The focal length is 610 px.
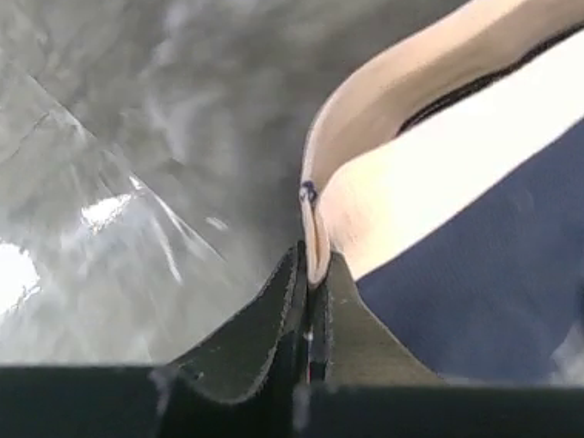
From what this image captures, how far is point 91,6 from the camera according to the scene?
0.159 m

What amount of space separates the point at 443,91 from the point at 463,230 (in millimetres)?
78

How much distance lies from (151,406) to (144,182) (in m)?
0.153

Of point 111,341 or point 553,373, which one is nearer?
point 111,341

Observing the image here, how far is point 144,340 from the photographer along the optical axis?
0.204 m

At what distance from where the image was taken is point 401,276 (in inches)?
9.40

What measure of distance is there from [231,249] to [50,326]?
0.194ft

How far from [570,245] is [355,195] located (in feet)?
0.532

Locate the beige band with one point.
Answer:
(500,111)

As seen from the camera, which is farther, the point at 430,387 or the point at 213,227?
the point at 213,227

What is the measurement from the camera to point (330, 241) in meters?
0.155

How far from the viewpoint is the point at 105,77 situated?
6.59 inches

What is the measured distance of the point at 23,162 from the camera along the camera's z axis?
168 mm

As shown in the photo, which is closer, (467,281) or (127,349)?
(127,349)

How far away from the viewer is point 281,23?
0.591 feet

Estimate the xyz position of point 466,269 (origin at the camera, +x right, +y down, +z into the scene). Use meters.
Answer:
(0.074, 0.021, 0.251)

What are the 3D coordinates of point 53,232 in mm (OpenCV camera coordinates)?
(-68, 4, 179)

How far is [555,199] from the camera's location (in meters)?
0.258
